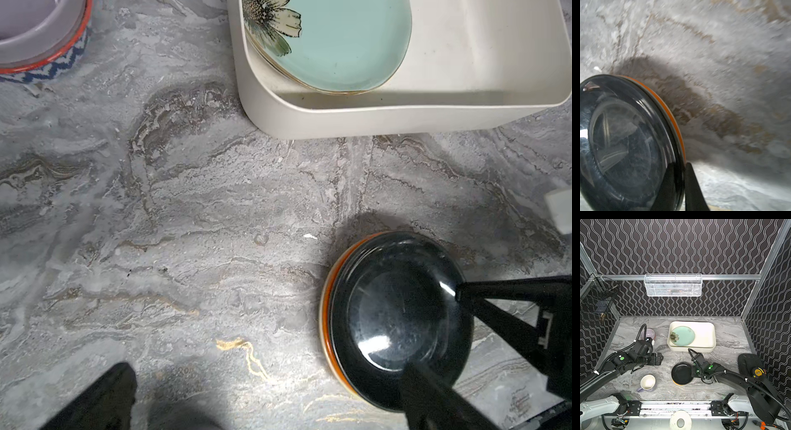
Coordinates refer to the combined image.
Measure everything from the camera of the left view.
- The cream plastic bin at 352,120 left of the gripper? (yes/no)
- No
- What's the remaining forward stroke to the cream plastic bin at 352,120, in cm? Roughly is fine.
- Looks like 19 centimetres.
